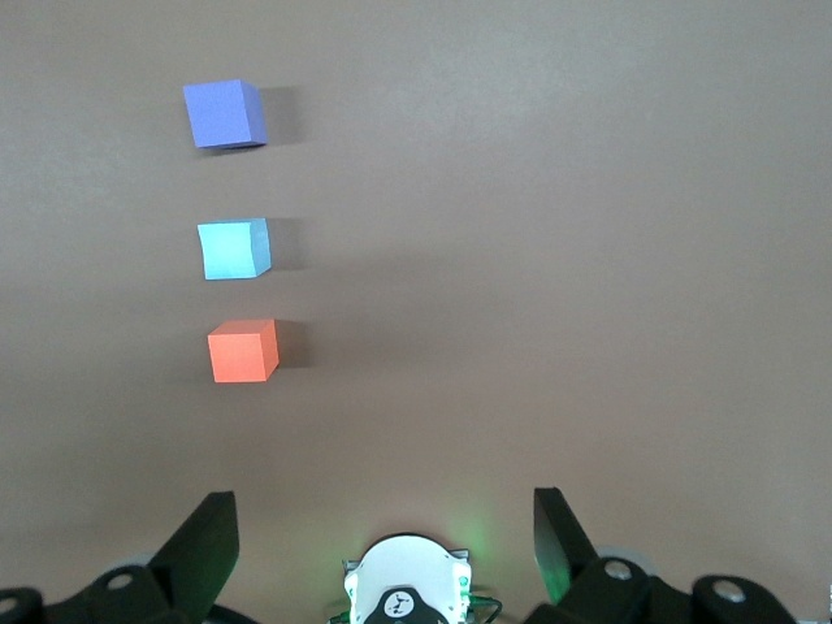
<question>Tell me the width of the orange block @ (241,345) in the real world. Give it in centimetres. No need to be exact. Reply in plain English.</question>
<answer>Roughly 8 cm.</answer>
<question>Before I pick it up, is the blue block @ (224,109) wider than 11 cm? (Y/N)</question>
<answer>N</answer>
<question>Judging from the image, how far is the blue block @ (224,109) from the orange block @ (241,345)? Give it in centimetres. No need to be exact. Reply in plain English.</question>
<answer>Best guess: 26 cm.</answer>
